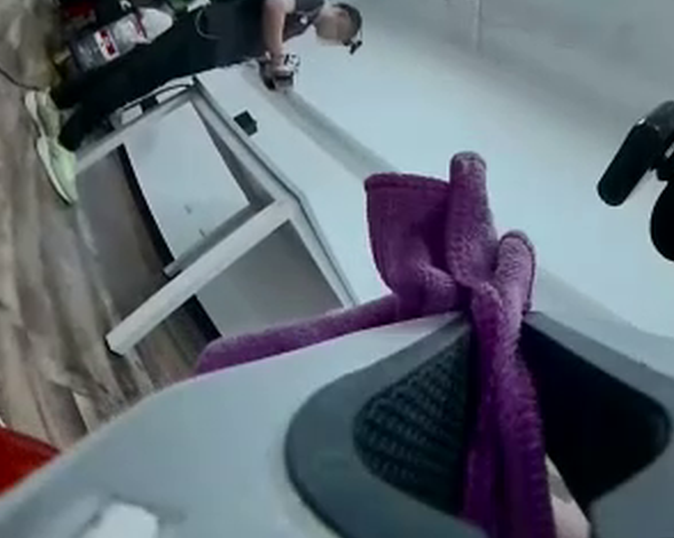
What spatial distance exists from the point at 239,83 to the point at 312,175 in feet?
4.967

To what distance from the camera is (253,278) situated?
2195 mm

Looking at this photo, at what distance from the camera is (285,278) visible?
2147 mm

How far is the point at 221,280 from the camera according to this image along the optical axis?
2.246 meters

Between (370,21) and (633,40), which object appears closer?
(633,40)

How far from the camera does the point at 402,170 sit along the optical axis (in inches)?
84.67

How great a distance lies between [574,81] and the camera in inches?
82.40

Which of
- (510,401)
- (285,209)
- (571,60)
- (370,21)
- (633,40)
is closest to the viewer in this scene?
(510,401)

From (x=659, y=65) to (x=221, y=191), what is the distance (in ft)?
11.136

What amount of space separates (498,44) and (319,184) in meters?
2.053

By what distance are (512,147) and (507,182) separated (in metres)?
0.317

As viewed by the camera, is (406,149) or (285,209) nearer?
(285,209)

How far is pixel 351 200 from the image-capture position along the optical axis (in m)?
2.289

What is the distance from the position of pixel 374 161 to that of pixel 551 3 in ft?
6.444

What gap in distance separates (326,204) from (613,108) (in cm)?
238.6

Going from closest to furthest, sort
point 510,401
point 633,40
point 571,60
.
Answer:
point 510,401
point 633,40
point 571,60

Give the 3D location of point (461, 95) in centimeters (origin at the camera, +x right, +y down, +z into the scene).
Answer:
(90.2, -133.7, 236.1)

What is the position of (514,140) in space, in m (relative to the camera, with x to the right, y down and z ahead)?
(1.177, -0.847, 2.054)

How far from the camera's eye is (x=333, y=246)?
2.168 meters

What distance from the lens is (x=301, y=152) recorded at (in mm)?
2582

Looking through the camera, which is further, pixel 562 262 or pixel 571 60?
pixel 571 60

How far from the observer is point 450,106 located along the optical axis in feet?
7.662

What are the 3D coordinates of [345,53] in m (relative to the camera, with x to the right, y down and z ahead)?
(-0.059, -1.931, 2.906)
